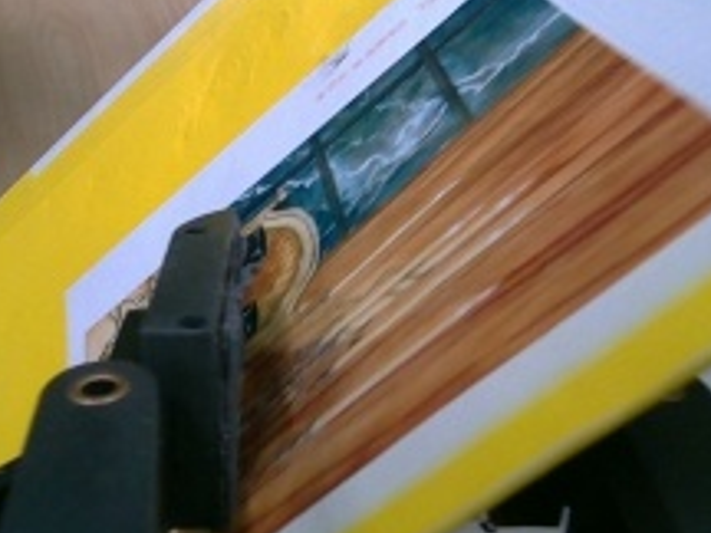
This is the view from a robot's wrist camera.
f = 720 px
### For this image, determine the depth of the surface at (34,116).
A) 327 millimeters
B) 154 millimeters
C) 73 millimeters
A)

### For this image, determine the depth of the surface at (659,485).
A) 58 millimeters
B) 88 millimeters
A)

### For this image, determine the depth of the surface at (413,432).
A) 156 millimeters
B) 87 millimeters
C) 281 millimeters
B)

